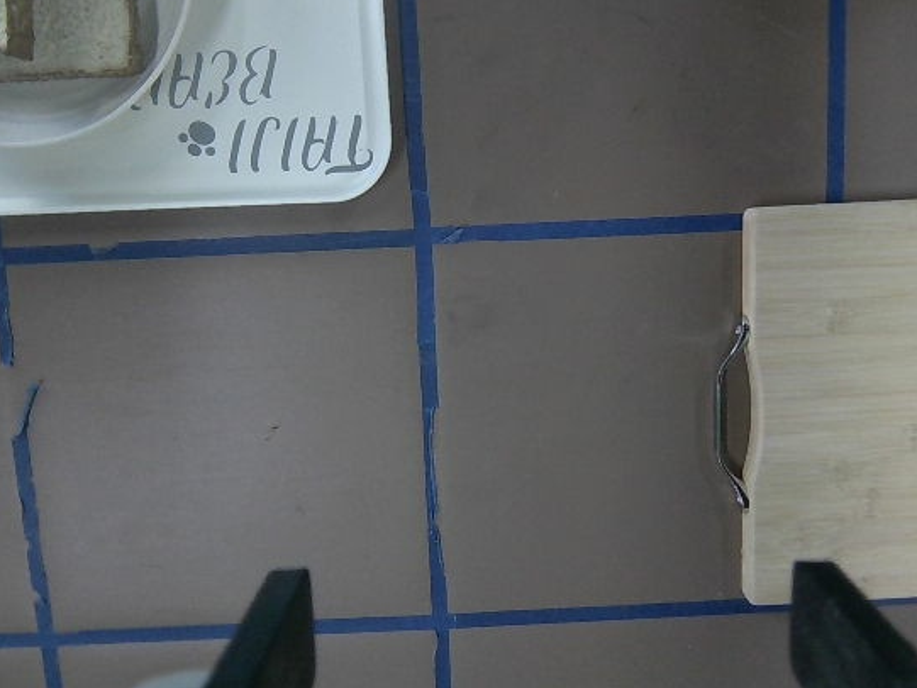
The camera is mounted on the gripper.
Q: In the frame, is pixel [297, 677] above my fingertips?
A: no
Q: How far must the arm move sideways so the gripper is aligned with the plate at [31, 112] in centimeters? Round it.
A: left by 27cm
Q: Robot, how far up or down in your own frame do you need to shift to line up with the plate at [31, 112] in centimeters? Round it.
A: up by 14cm
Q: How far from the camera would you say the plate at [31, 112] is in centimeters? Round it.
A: 44cm
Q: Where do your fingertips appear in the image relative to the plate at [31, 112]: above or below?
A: below
